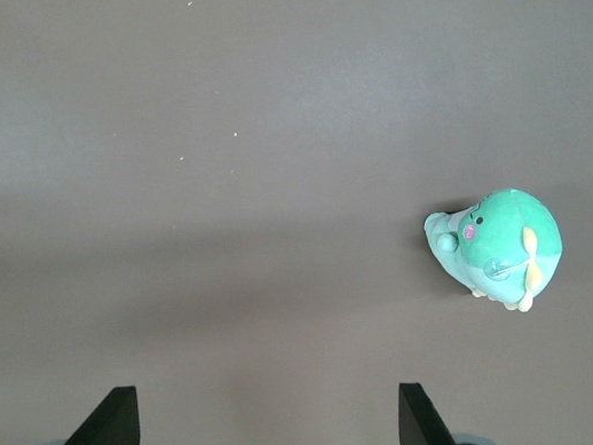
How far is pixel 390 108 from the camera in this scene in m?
0.601

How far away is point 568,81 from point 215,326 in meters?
0.597

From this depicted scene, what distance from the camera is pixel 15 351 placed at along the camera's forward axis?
671 mm

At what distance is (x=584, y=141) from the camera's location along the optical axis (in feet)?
1.975

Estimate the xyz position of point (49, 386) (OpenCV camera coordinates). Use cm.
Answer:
(-38.3, 25.5, 67.8)

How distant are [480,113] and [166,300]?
1.691 feet

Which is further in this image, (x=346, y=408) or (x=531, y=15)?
(x=346, y=408)

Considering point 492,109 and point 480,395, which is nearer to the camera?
point 492,109

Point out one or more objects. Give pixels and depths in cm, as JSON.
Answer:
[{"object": "plush", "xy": [497, 247], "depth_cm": 45.9}]

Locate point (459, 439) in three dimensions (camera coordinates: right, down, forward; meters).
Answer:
(0.254, 0.339, 0.677)

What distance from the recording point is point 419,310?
0.645 m

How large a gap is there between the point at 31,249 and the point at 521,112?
0.719 m

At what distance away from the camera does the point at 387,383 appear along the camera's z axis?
0.665m

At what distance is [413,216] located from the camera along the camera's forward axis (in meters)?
0.624

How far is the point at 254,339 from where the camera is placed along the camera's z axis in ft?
2.159

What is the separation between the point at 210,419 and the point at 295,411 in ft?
0.441

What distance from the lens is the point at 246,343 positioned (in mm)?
660
